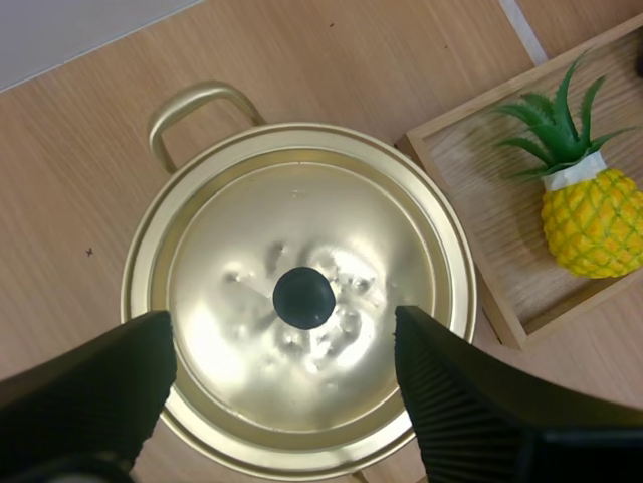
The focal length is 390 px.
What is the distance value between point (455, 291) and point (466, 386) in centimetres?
13.4

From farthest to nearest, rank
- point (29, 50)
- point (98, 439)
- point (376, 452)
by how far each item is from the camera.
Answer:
1. point (29, 50)
2. point (376, 452)
3. point (98, 439)

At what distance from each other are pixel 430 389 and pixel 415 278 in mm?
113

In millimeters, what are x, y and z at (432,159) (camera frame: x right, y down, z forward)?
(68, -53, 256)

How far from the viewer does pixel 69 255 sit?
0.249 m

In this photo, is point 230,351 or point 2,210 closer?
point 230,351

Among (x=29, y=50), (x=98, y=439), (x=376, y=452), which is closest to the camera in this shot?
(x=98, y=439)

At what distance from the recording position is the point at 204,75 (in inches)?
10.50

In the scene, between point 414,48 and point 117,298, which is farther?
point 414,48

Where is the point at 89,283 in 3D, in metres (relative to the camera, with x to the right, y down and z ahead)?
(-0.153, 0.027, 0.249)

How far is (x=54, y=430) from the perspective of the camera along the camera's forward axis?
0.227ft

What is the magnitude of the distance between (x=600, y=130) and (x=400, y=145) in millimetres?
154

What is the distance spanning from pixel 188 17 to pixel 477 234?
0.820ft

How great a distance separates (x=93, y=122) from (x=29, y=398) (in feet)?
0.793

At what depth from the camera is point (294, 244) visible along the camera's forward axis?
0.627 ft

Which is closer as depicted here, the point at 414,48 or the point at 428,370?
the point at 428,370

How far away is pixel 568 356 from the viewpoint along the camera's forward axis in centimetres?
27.8

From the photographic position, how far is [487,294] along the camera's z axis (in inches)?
10.18

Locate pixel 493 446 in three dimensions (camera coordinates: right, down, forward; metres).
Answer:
(0.026, 0.033, 0.062)

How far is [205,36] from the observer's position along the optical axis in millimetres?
268

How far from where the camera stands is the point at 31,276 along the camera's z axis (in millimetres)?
246

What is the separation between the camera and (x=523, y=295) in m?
0.271

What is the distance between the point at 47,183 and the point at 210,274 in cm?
14.9
